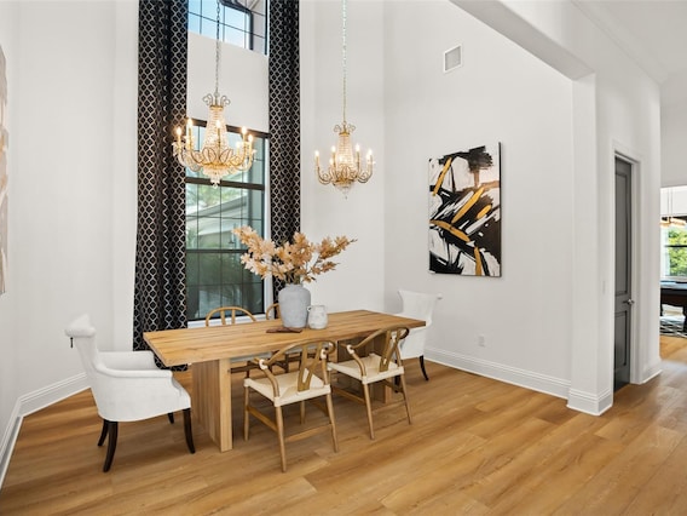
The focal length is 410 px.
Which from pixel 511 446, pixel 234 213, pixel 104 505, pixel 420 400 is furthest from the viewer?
pixel 234 213

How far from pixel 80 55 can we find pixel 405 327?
390 cm

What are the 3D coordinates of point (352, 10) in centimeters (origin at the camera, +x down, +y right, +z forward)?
(-337, 12, 556)

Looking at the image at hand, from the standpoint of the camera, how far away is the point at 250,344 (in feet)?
9.31

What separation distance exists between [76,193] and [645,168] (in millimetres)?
5598

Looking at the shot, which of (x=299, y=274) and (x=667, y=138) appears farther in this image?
(x=667, y=138)

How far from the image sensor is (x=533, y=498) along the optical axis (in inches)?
88.4

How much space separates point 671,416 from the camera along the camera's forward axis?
11.0 ft

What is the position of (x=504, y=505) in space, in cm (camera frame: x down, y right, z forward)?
(132, 86, 218)

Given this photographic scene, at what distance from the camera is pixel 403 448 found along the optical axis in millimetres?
2778

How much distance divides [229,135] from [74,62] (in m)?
1.70

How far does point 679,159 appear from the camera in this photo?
5548 millimetres

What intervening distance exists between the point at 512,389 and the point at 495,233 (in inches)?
61.3

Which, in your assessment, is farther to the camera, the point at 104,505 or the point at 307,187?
the point at 307,187

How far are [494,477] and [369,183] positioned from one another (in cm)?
396

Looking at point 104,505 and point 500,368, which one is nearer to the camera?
point 104,505

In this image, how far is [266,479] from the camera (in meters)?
2.42

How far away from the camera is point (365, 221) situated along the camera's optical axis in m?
5.59

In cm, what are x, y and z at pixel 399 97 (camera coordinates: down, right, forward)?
(-213, 75, 542)

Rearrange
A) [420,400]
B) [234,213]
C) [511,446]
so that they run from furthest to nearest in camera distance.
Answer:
[234,213] → [420,400] → [511,446]

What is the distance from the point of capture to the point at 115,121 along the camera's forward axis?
4.14 meters

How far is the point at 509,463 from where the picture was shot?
2.60 m

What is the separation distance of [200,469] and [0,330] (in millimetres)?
1696
